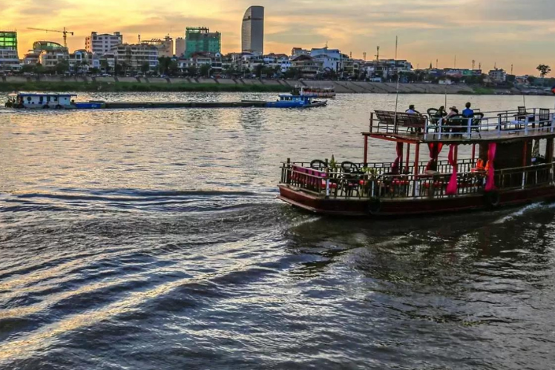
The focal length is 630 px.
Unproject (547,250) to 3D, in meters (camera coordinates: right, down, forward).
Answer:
(9.22, 2.27, 22.46)

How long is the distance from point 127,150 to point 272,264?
30283mm

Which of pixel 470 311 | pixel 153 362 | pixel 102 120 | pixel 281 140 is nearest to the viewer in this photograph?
pixel 153 362

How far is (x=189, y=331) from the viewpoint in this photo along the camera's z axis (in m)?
13.9

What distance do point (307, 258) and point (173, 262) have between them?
4.22 meters

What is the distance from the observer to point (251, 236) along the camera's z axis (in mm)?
22052

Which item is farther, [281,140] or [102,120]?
[102,120]

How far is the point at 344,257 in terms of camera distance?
20.1 metres

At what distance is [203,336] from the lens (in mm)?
13642

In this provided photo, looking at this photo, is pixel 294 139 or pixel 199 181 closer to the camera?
pixel 199 181

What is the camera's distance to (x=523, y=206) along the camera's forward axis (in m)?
28.5

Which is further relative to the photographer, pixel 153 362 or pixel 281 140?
pixel 281 140

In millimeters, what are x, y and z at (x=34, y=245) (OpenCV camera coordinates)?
(-7710, 1911, 19358)

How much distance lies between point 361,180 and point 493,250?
5.29 meters

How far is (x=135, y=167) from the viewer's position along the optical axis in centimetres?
3729

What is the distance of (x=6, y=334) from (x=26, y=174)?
22305mm

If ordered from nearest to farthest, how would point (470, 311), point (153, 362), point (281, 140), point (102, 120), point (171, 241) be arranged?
point (153, 362) < point (470, 311) < point (171, 241) < point (281, 140) < point (102, 120)

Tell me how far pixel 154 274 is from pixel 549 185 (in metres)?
20.0

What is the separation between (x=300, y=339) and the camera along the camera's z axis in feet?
45.3

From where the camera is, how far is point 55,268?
17259 millimetres

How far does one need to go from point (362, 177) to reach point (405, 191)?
83.3 inches

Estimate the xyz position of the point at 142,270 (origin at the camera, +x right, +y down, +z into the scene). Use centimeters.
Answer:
(-383, 241, 1749)

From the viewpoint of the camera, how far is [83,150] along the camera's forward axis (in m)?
46.0
